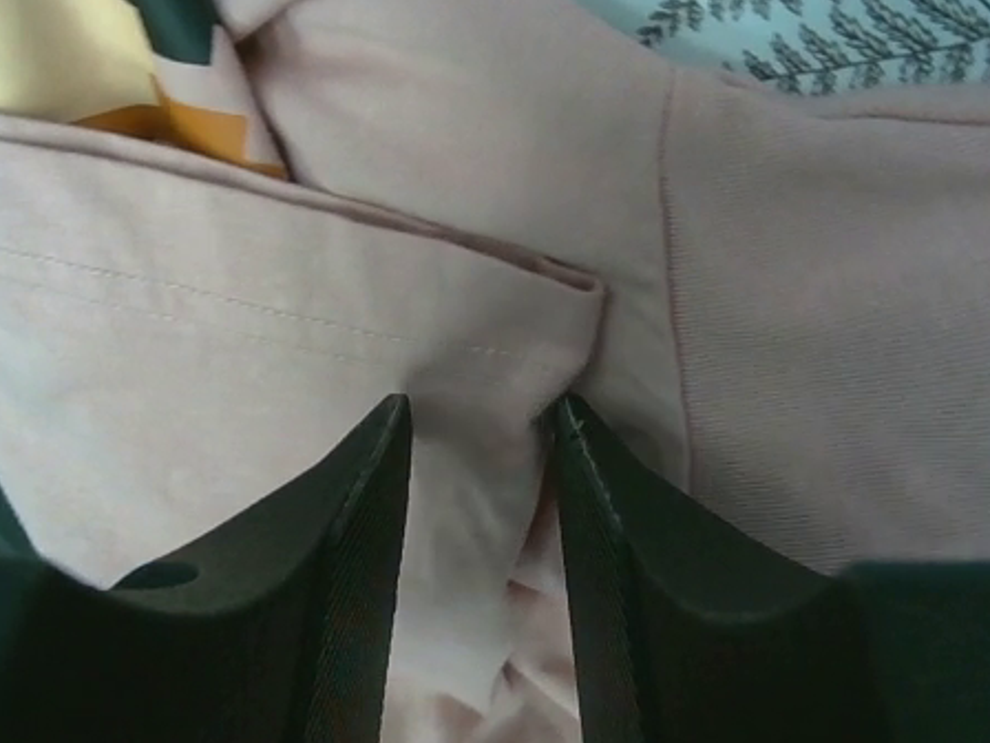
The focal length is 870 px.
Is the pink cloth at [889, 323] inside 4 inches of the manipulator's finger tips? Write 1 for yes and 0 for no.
1
